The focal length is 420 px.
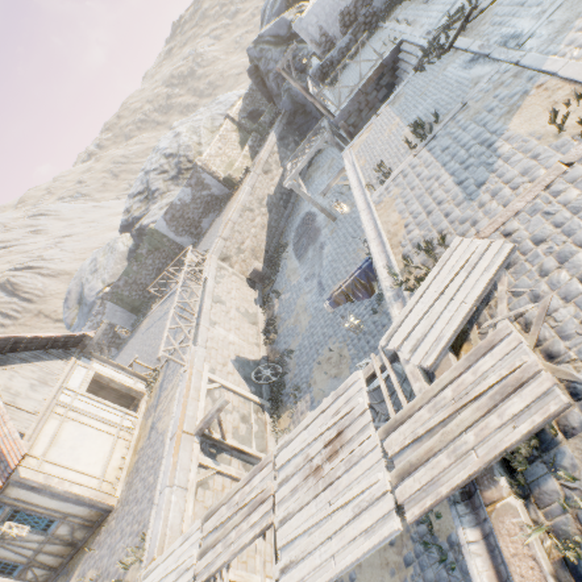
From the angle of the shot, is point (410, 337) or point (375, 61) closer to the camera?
point (410, 337)

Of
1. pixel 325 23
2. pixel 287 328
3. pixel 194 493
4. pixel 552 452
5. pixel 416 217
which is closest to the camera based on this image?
pixel 552 452

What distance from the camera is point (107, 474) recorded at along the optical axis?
1388 cm

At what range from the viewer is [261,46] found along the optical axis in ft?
106

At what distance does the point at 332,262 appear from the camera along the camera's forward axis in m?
18.3

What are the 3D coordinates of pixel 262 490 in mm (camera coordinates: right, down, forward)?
(-408, 3094, 6618)

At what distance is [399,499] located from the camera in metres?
4.36

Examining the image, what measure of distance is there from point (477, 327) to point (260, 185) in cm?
2432

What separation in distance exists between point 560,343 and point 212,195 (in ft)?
95.2

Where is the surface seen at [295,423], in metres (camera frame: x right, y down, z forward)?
(0.21, 4.30, 13.77)

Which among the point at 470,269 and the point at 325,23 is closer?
the point at 470,269

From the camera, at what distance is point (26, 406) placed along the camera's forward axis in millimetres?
13987

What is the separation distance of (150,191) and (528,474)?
3925cm

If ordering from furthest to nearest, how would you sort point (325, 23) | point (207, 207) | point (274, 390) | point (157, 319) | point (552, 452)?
point (207, 207)
point (157, 319)
point (325, 23)
point (274, 390)
point (552, 452)

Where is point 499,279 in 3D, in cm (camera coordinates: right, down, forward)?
(268, -14, 514)

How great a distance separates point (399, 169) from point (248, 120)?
2773 centimetres

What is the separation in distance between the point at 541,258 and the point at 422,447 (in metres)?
2.64

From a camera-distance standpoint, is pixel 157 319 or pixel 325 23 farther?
pixel 157 319

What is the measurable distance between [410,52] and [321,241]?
29.6 feet

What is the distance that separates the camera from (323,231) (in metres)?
21.4

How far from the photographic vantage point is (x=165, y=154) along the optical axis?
39.7 meters

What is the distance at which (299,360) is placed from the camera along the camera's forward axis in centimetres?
1592

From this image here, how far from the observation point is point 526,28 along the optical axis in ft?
26.8
